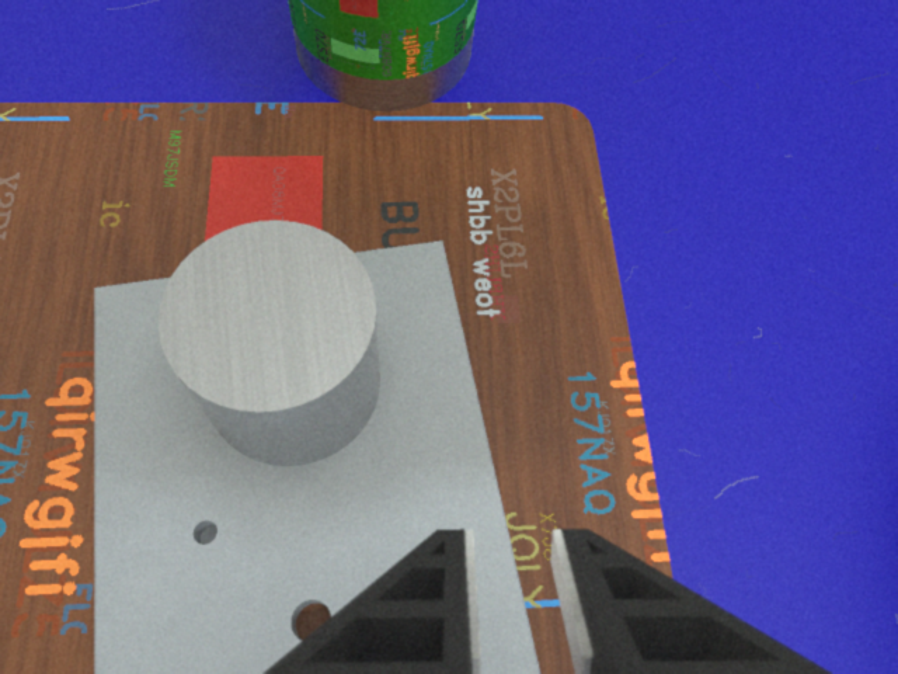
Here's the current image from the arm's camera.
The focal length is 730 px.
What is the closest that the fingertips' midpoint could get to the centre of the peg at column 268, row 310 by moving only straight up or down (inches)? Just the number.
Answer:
2.9
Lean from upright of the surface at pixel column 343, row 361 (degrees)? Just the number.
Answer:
90
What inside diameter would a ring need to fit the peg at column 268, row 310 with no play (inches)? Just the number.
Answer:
1.9
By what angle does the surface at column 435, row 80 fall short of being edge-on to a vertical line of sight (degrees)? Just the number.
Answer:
0
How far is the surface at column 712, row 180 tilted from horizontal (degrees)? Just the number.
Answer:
0
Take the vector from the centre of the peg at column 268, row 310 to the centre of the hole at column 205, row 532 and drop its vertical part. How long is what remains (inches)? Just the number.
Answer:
1.8
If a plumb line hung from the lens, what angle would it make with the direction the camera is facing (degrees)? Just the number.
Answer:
25
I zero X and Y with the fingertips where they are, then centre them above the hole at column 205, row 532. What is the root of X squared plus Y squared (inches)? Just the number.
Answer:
2.7
